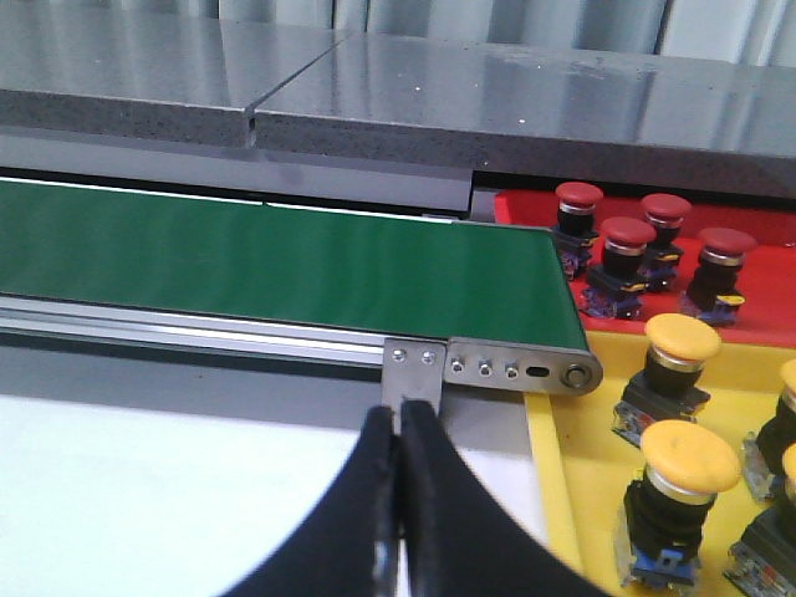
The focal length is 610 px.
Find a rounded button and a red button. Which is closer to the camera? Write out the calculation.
Rounded button: at (576, 193), depth ≈ 50.0 cm
Red button: at (725, 241), depth ≈ 43.0 cm
Compare the depths: 43.0 < 50.0
Closer to the camera: red button
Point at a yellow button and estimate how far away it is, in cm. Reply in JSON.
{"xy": [687, 453], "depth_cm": 25.5}
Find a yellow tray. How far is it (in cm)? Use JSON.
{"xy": [587, 465], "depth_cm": 34.4}
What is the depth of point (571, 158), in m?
0.583
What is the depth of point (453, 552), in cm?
6.8
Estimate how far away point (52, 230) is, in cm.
40.4
